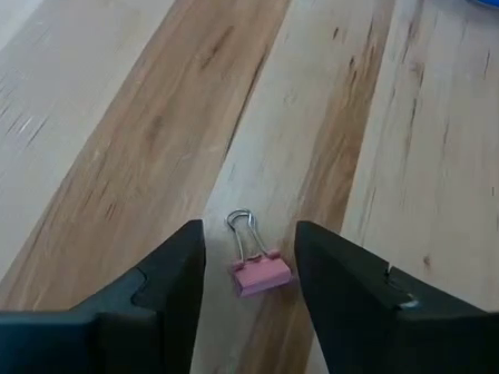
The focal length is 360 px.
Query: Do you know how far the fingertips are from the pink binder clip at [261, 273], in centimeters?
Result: Around 1.0 centimeters to the pink binder clip at [261, 273].
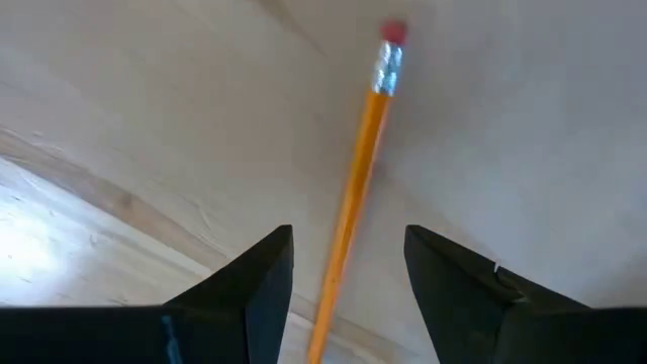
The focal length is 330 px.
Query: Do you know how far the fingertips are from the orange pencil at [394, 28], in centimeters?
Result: Around 7.0 centimeters to the orange pencil at [394, 28].
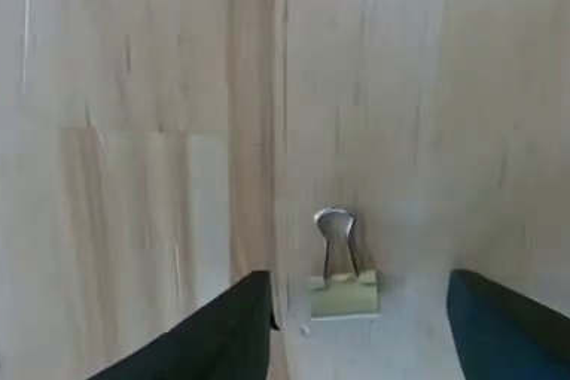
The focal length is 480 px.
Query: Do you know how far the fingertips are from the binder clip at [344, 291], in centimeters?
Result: Around 0.8 centimeters to the binder clip at [344, 291].
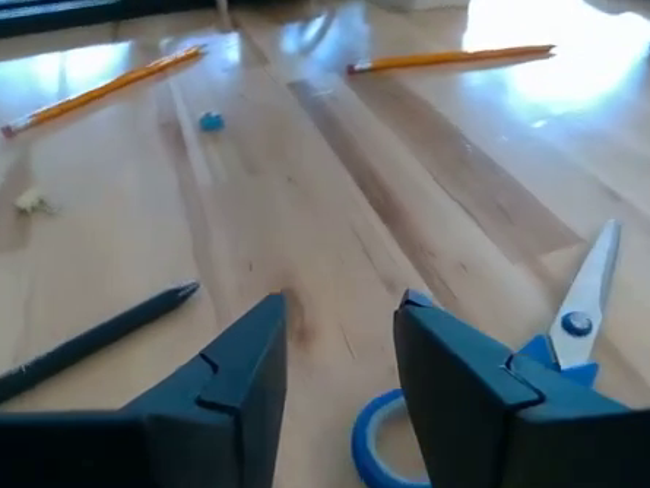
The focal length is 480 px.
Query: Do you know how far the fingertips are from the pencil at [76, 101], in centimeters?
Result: Around 33.7 centimeters to the pencil at [76, 101].
